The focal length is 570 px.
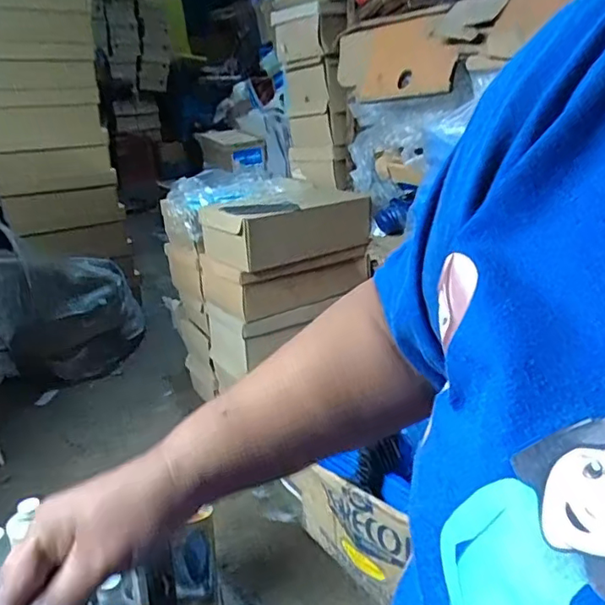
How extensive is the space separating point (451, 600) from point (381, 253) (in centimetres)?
103.1

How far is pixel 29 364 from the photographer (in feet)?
4.848

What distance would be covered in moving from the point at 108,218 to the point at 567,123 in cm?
184.2

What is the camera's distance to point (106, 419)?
137.2cm

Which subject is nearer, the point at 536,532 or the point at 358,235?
the point at 536,532

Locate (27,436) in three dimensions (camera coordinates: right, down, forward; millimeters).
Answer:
(-619, 301, 1285)

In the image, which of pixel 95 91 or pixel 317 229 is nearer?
pixel 317 229

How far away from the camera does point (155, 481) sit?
0.336m

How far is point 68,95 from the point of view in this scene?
165.9 centimetres

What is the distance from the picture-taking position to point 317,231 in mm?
1122

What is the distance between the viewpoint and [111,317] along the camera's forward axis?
158.0cm

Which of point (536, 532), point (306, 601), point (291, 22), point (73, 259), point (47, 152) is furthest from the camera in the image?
point (47, 152)

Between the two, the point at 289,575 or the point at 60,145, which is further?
the point at 60,145

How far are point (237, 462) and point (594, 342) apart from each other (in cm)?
23.3

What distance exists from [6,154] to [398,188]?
43.87 inches

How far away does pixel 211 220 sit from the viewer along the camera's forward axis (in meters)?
1.042

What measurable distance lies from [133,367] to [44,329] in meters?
0.251

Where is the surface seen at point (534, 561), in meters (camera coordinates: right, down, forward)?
(0.060, 0.067, 0.148)

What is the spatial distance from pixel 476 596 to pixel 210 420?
8.64 inches

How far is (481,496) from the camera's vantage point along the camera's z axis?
0.167 m

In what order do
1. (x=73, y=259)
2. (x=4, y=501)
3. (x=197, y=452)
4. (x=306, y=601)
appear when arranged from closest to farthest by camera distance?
(x=197, y=452)
(x=306, y=601)
(x=4, y=501)
(x=73, y=259)

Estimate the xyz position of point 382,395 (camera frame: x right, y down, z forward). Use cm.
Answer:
(5.1, 6.0, 36.6)

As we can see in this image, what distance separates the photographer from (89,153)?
1.743m
